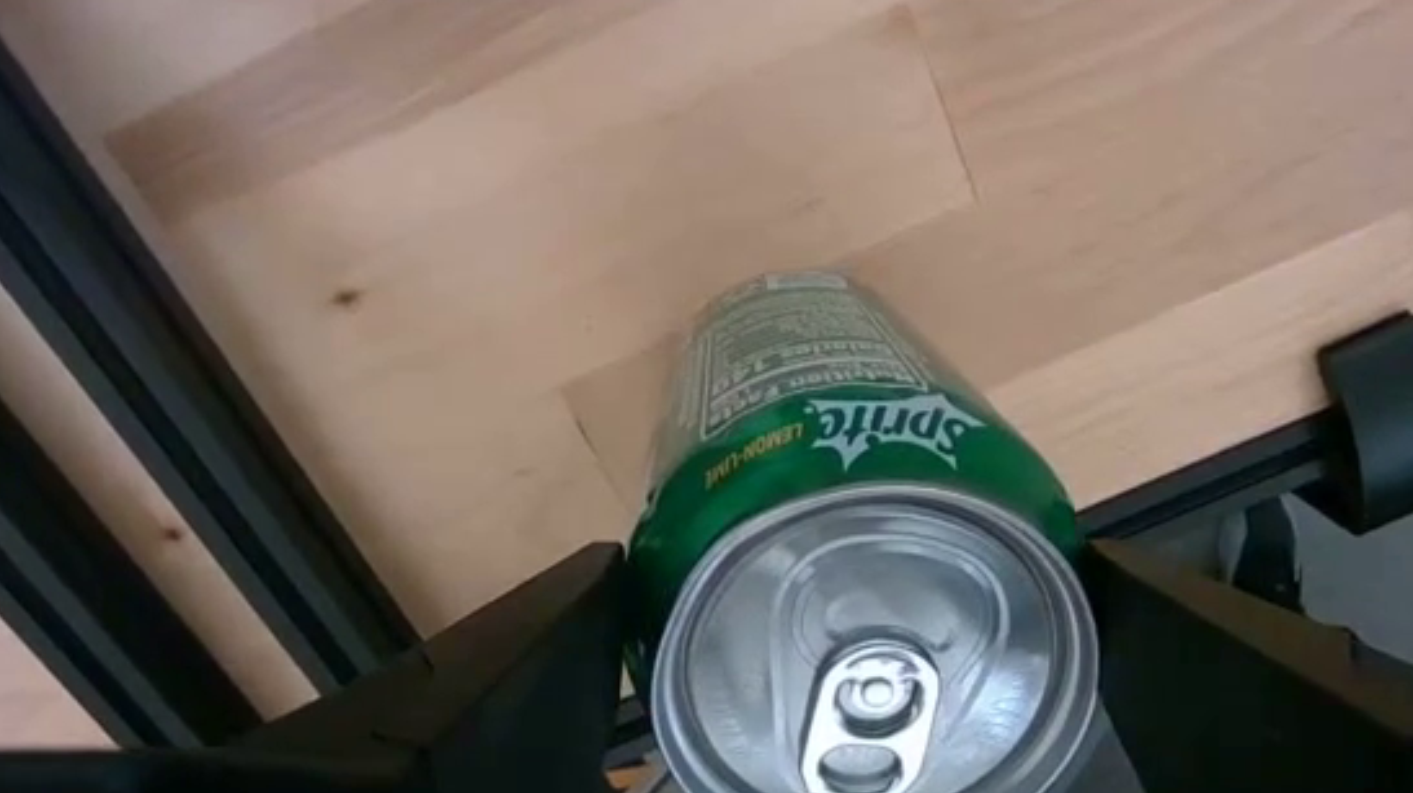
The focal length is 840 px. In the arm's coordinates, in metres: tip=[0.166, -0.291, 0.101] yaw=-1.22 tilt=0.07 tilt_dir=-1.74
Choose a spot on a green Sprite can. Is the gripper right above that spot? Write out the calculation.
Green Sprite can: pixel (830, 437)
Where the gripper would land: (849, 579)
Error right in the picture ~ -0.003 m
Error up in the picture ~ 0.023 m
Picture right, in the arm's axes = (cos(yaw), sin(yaw)) = (cos(-1.22), sin(-1.22)) = (0.344, -0.939)
Picture up, in the arm's axes = (-sin(yaw), cos(yaw)) = (0.939, 0.344)
Move = error right * picture right + error up * picture up = -0.003 * (0.344, -0.939) + 0.023 * (0.939, 0.344) = (0.021, 0.011) m
Goal = tip + move = (0.166, -0.291) + (0.021, 0.011) = (0.187, -0.280) m
Length of the move = sqrt(0.021**2 + 0.011**2) = 0.024 m
Lined up (within 0.02 m)? 0.024 >= 0.02, so no
